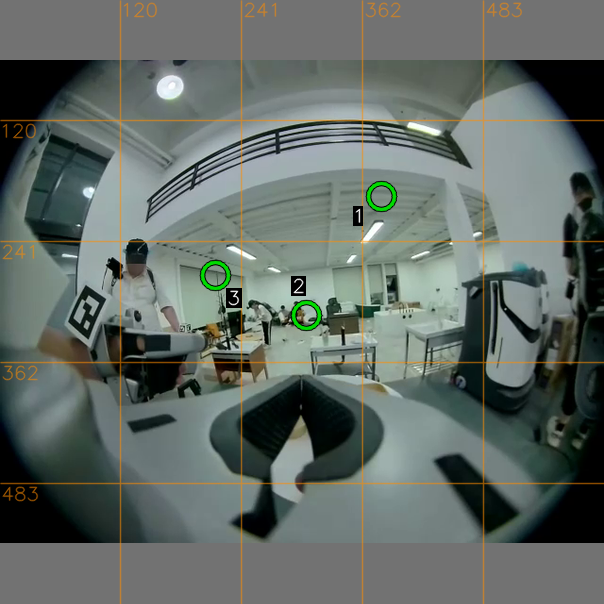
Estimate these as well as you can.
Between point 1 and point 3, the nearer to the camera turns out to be point 1.
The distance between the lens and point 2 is 17 feet.
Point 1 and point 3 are 16 feet apart.
